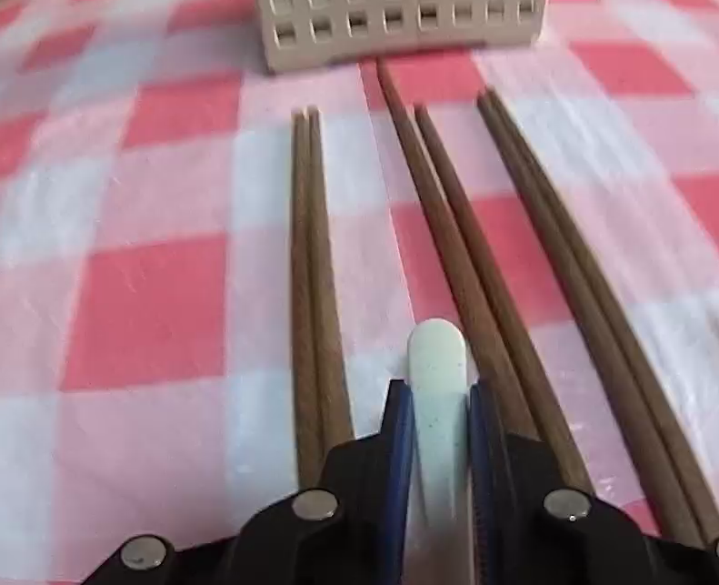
Q: How far back from the lens is point 264,134? Answer in a sentence.
A: Relative to the camera, point 264,134 sits at a depth of 22.7 cm.
Q: Compare the depth of point 325,314 and point 214,482; which is closer to the camera? Answer in a sentence.
A: In the comparison between point 325,314 and point 214,482, the closer to the camera is point 214,482.
Q: Could you estimate how far point 618,275 is from the camera? Answer in a sentence.
A: Along the camera's viewing axis, point 618,275 is 16.9 cm out.
Q: Does point 189,477 sit beyond the 30 cm mark from the camera? (yes/no)
A: no
Q: Point 451,485 and point 528,297: which is further from the camera? Answer in a sentence.
A: As for point 451,485 and point 528,297, the farther away is point 528,297.
Q: What's the distance between point 214,482 and point 618,275? Answer in a sentence.
A: A straight line from point 214,482 to point 618,275 would be 13.8 cm long.
